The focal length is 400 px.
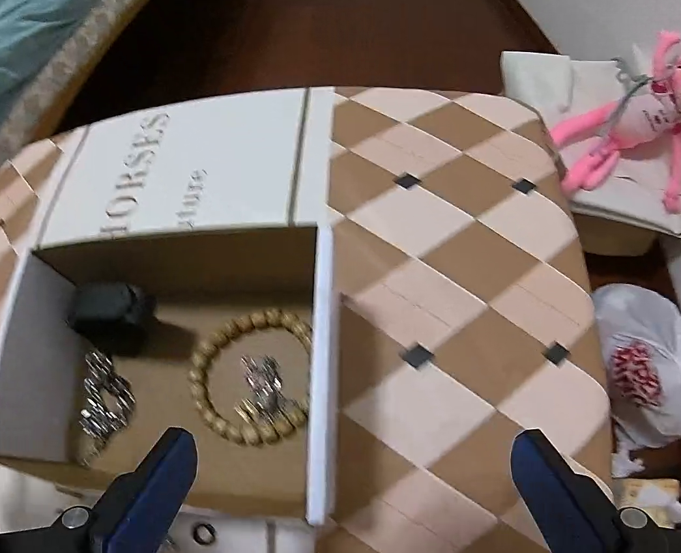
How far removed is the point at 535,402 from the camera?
0.635 feet

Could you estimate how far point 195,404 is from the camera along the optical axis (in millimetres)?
199

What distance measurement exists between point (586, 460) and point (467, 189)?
0.186 metres

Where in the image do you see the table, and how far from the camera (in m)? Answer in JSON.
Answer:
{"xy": [454, 282], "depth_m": 0.229}

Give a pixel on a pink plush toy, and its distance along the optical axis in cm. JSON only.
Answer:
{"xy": [648, 118], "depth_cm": 50.2}

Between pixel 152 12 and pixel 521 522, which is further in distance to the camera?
pixel 152 12

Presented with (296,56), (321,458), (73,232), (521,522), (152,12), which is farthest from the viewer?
(152,12)

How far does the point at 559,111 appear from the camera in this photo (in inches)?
25.44

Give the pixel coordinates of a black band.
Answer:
[112,305]

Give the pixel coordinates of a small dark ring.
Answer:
[204, 534]

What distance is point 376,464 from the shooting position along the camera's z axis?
0.612 ft

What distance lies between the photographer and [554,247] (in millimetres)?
235

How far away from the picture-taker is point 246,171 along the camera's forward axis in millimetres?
278

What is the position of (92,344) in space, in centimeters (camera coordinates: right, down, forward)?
(-16.0, 4.0, 22.1)

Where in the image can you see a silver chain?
(105, 395)

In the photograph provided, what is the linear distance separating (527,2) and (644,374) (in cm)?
127.2

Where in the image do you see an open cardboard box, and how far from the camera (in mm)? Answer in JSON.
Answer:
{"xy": [24, 347], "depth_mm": 171}

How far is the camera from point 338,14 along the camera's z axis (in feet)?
3.913

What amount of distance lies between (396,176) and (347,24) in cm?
117.8

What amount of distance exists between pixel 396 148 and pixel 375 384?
0.167m

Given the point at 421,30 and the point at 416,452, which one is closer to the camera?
the point at 416,452

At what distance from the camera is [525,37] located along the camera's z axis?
1110mm

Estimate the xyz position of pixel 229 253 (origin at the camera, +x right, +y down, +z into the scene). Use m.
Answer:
(-0.053, -0.012, 0.189)
